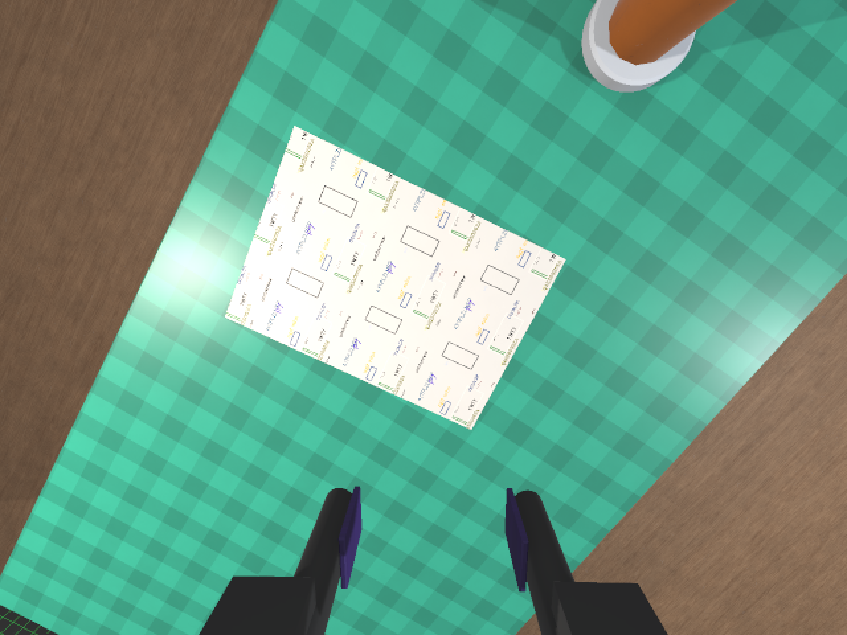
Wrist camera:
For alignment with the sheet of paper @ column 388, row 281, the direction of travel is left.
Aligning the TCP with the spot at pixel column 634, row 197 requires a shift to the right.
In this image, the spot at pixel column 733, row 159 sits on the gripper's right.
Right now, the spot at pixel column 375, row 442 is 314mm from the gripper tips.
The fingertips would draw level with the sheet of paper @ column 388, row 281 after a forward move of 275mm.
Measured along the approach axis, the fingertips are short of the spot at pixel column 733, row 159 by 270mm.
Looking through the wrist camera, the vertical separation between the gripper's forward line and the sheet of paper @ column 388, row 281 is 52mm up.
